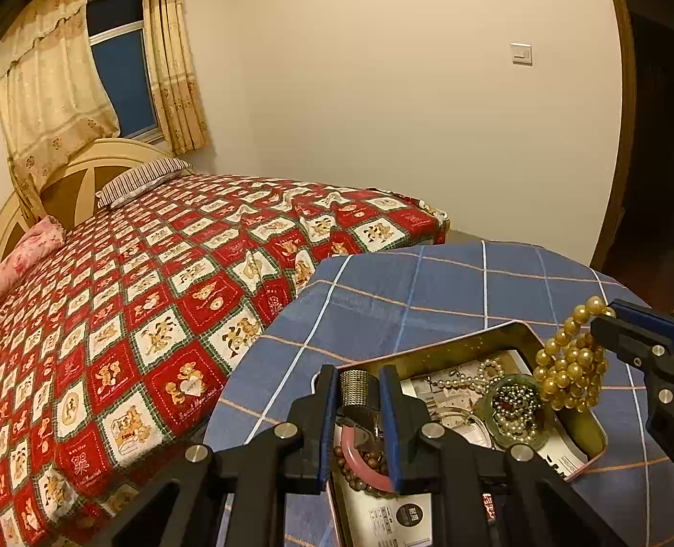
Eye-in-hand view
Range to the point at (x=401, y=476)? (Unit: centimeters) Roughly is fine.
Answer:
6
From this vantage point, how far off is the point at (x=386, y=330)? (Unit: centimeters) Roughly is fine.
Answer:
31
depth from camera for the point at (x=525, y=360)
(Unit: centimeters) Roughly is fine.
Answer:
24
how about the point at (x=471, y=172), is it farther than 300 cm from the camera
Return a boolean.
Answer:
False
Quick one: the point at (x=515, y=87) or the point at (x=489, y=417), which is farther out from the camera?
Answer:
point at (x=515, y=87)
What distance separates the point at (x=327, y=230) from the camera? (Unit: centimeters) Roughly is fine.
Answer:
51
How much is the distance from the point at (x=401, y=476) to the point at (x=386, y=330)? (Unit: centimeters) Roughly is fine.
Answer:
26
